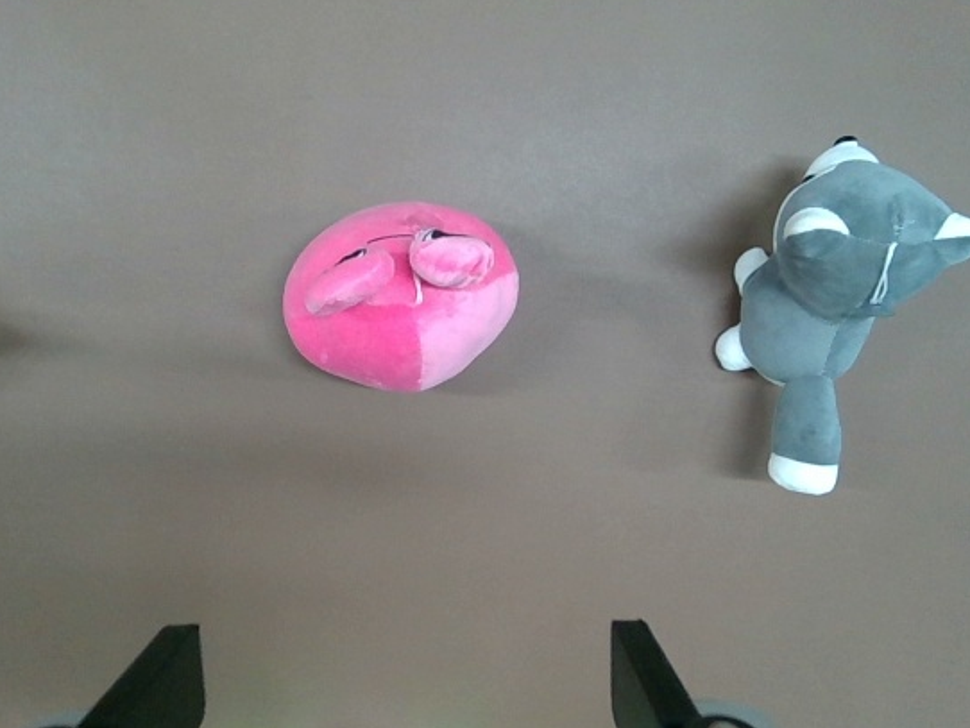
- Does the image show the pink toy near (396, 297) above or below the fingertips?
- In the image, the pink toy near (396, 297) is above the fingertips.
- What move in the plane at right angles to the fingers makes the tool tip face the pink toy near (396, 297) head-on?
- Pointing the fingers straight at the pink toy near (396, 297) calls for a shift of 1.0 inches left and 3.1 inches up.
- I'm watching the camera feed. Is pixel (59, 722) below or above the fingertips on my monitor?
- In the camera image, pixel (59, 722) is below the fingertips.
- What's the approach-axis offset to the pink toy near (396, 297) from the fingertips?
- Along the tool axis, the pink toy near (396, 297) sits beyond the tool tip by 12.8 inches.
